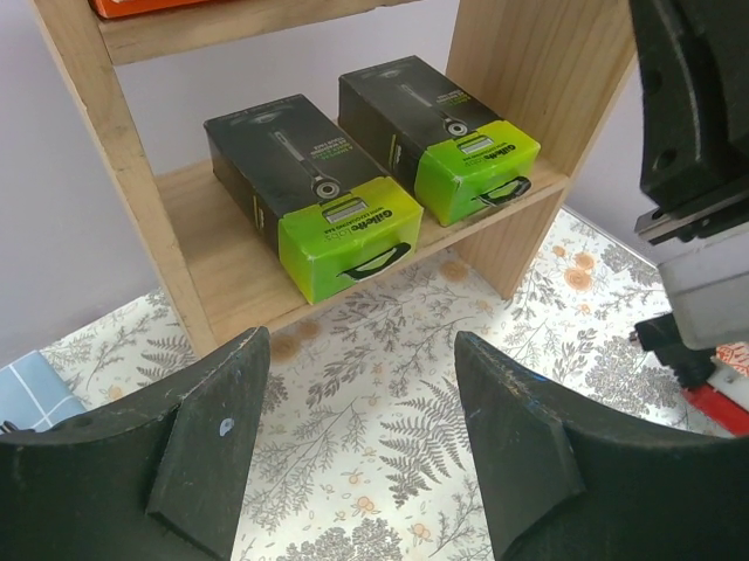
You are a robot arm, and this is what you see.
How big is the sideways gap from the hand to the shelf board at <170, 32>, and which way in cm? Just the number. Count left as positive.
+6.9
How big is the sideways gap from the hand to the green pack at <451, 151>, and which way in cm? Just the number. Count left as positive.
-7.2
From this vantage point, how far off is the shelf board at <170, 32> in cm? Just the number.
16.2
